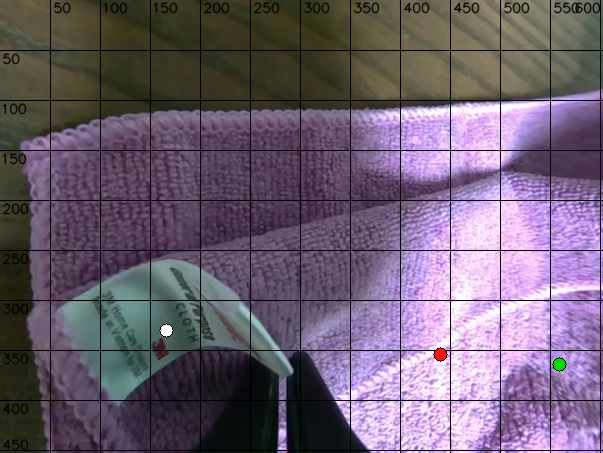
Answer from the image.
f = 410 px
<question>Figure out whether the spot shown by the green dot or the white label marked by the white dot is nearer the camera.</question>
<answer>The white label marked by the white dot.</answer>
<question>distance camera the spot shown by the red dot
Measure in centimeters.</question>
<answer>Approx. 12.9 cm.</answer>
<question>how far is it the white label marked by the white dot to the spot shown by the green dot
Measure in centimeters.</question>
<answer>Approx. 15.6 cm.</answer>
